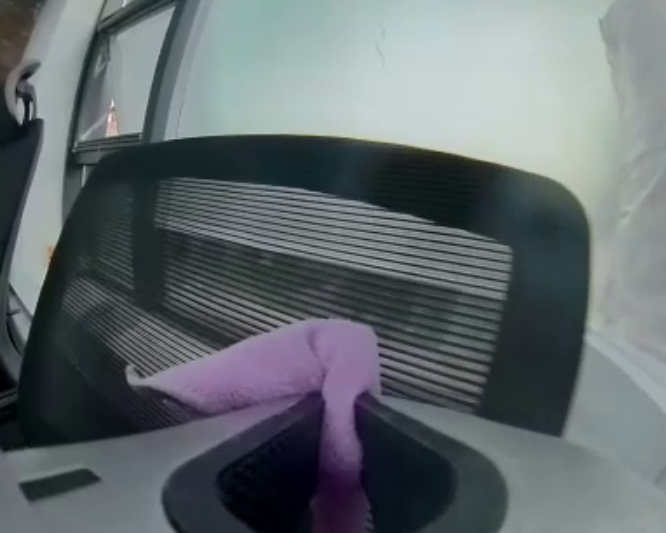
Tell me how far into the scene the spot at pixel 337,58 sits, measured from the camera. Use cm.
69 cm
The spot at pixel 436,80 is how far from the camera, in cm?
62 cm
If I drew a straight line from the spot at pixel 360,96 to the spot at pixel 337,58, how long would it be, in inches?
6 in
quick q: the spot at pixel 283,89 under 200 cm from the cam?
Yes
